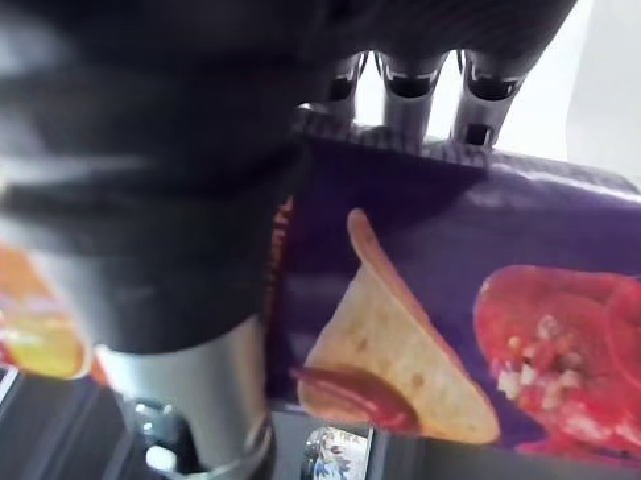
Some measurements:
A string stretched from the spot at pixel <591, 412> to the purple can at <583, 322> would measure twenty millimetres.
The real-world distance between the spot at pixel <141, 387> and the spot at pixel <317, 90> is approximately fifty-five millimetres.
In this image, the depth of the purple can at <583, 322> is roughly eighty-three millimetres.
